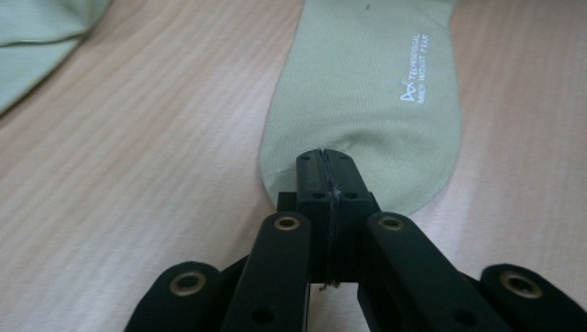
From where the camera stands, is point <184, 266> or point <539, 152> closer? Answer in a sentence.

The nearer one is point <184, 266>.

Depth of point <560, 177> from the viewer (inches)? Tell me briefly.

4.9 in.

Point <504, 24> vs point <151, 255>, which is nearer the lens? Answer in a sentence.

It's point <151, 255>.

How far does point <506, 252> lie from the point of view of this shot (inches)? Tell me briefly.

Approximately 4.3 in.

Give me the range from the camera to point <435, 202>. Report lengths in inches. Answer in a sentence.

I'd say 4.5 in.

